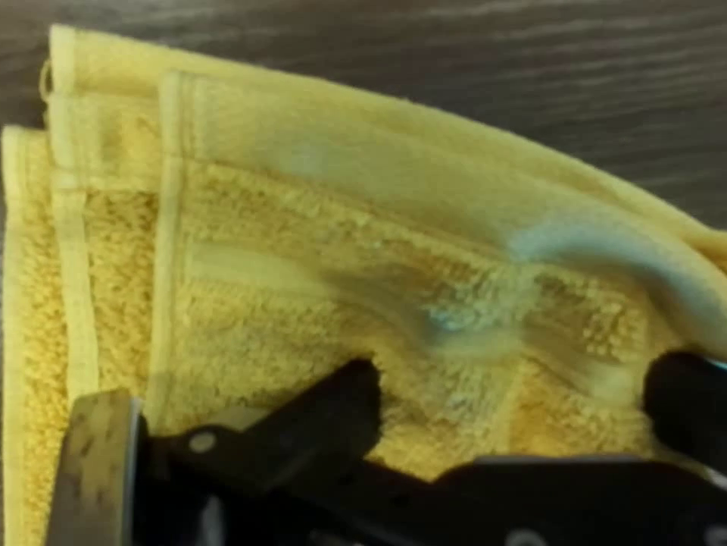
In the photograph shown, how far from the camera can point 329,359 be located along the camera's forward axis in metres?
0.139

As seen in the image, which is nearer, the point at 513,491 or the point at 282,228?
the point at 513,491

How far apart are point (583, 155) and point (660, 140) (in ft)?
0.066

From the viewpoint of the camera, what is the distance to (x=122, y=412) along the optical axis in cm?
10.0

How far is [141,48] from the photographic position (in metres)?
0.124

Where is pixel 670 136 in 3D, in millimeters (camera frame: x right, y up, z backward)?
(78, 35, -136)

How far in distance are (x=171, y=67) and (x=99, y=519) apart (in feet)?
0.296

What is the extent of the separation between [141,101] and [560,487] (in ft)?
0.376

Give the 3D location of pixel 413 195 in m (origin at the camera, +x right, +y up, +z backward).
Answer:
(0.012, 0.018, -0.126)

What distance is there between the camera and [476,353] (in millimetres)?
136

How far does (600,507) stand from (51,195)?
0.422 feet

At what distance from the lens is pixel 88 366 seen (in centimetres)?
14.0

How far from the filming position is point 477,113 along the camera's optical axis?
0.439 ft

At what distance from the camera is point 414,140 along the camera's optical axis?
0.123 metres

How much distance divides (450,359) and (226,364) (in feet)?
0.180

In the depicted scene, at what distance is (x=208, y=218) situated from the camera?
0.430ft

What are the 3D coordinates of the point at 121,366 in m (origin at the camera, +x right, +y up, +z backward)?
(-0.059, -0.023, -0.140)

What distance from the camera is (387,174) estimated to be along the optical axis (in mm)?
126

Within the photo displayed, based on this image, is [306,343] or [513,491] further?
[306,343]
